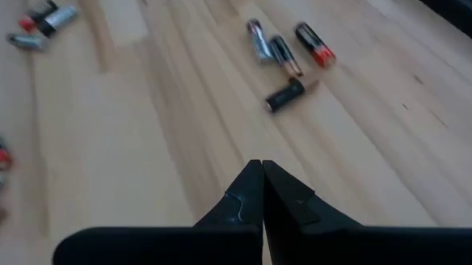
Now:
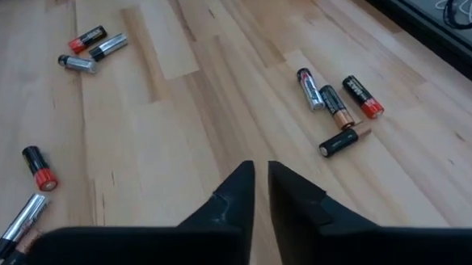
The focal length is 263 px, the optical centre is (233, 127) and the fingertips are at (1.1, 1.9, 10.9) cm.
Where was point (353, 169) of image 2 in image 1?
[299, 123]
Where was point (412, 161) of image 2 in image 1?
[363, 109]
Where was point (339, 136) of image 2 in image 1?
[284, 90]
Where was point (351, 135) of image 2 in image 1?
[297, 87]
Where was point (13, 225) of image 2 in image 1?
out of view
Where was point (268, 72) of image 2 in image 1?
[219, 29]
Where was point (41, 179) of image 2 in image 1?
out of view
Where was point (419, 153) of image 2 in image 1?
[372, 100]
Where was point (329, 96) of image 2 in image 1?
[277, 47]
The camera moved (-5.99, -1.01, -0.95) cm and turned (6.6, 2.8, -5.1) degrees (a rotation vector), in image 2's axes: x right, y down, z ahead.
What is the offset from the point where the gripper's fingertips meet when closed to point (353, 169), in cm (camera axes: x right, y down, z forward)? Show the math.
In image 1: (299, 123)
Lens distortion: small
Corrected for the turn = (299, 123) rotated by (-6.6, -2.8, 5.1) degrees = (285, 159)
Shift in x = 285 − 353 = -68 px
Pixels from centre = 285 − 233 = 52 px
Depth = (focal length × move right − pixels from centre × move ahead) / shift = (263 × (-5.99) − 52 × (-0.95)) / (-68) = (-1575.37 − (-49.4)) / (-68) = -1525.97 / (-68) = 22.4 cm
Right of the camera = (x − centre x) × depth / focal length = (353 − 233) × 22.4 / 263 = 10.2 cm
Down from the camera = (y − centre y) × depth / focal length = (169 − 127) × 22.4 / 263 = 3.6 cm
Offset = (right, down, depth) − fingertips = (10.2, 3.6, 22.4) − (1.1, 1.9, 10.9) = (9.1, 1.7, 11.5) cm
Would closing now pinch that exact spot? no
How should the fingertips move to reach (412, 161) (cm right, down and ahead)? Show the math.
In image 1: (363, 109)
Lens distortion: small
Corrected for the turn = (363, 109) rotated by (-6.6, -2.8, 5.1) degrees = (347, 150)
Shift in x = 347 − 412 = -65 px
Pixels from centre = 347 − 233 = 114 px
Depth = (focal length × move right − pixels from centre × move ahead) / shift = (263 × (-5.99) − 114 × (-0.95)) / (-65) = (-1575.37 − (-108.3)) / (-65) = -1467.07 / (-65) = 22.6 cm
Right of the camera ≈ 15.6 cm
Down from the camera ≈ 2.9 cm
Offset = (right, down, depth) − fingertips = (15.6, 2.9, 22.6) − (1.1, 1.9, 10.9) = (14.5, 1.0, 11.7) cm
Would closing now pinch that exact spot? no
